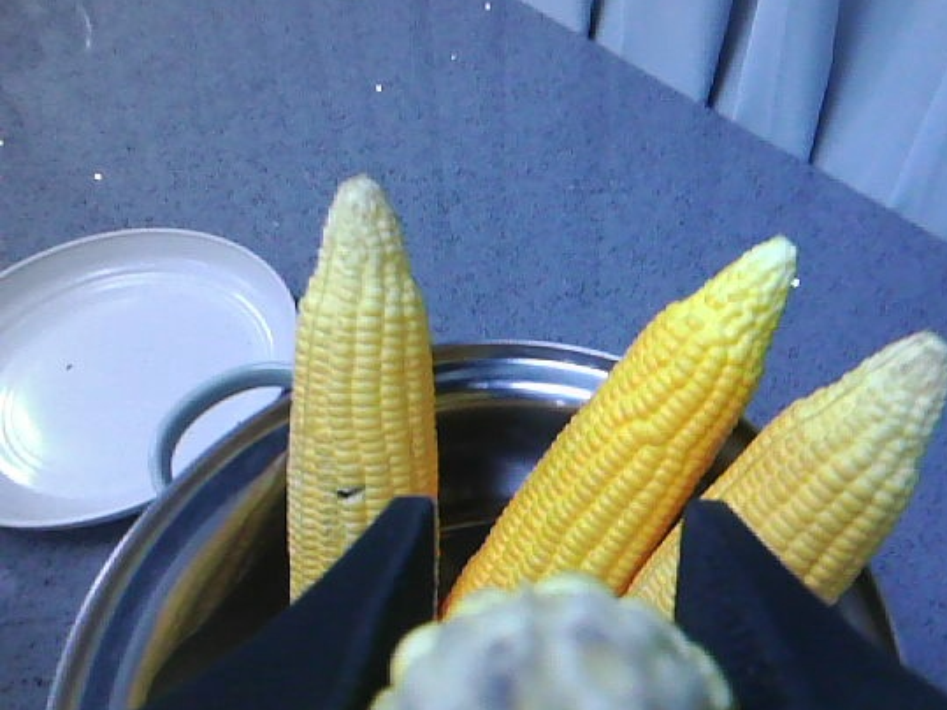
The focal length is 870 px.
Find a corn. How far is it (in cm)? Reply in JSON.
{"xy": [361, 424], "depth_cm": 26.3}
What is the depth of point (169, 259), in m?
0.511
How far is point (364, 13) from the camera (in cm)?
74.5
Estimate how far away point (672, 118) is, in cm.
65.4
